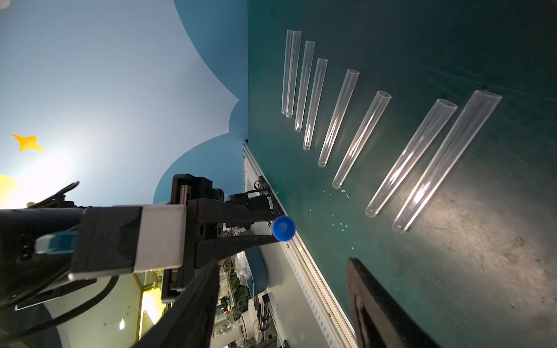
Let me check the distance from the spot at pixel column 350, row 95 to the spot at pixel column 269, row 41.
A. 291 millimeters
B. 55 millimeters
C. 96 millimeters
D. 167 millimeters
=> A.
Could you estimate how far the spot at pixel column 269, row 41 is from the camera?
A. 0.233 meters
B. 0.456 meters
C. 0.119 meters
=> B.
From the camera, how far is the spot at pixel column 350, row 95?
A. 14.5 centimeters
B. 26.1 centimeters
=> B.
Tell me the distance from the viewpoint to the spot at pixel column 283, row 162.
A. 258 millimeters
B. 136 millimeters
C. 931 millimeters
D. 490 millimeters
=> D.
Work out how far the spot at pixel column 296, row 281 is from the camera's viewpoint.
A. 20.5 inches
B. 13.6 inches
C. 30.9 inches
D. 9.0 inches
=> A.
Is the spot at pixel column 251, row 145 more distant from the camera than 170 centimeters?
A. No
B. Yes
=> A.
